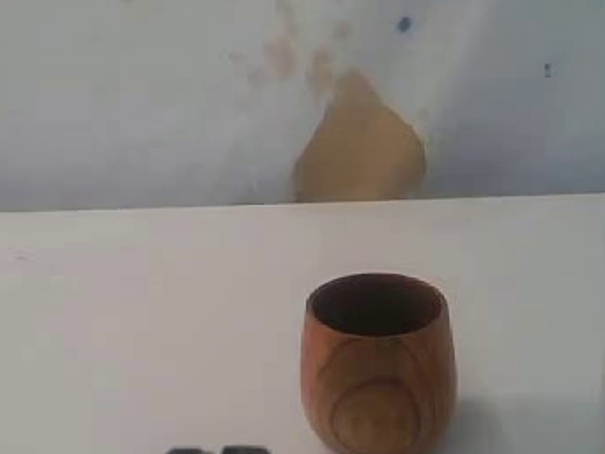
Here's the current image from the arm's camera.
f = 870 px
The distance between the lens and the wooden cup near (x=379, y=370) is 39 cm.
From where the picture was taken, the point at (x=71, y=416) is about 47 cm away.
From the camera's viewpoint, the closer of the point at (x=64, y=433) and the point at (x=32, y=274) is the point at (x=64, y=433).
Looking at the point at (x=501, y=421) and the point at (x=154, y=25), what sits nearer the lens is the point at (x=501, y=421).
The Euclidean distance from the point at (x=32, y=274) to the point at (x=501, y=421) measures 36 cm.
